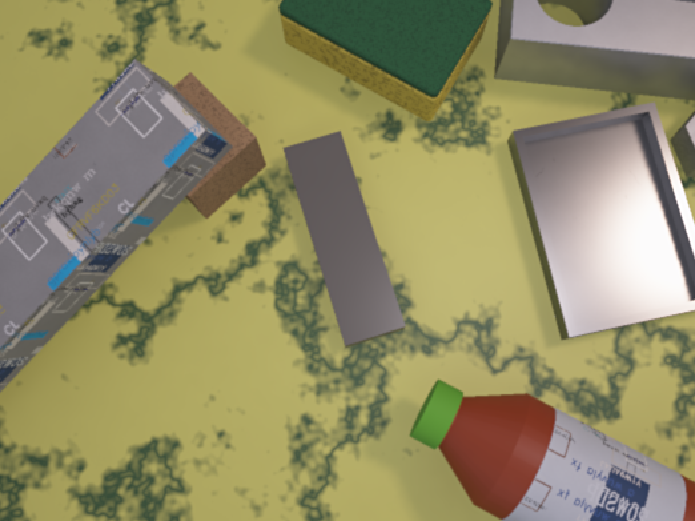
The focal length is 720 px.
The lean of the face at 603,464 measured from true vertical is 61°.
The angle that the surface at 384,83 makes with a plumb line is 0°.
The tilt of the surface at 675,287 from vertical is 90°.
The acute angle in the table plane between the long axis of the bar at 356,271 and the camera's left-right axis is 72°.
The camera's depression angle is 78°.
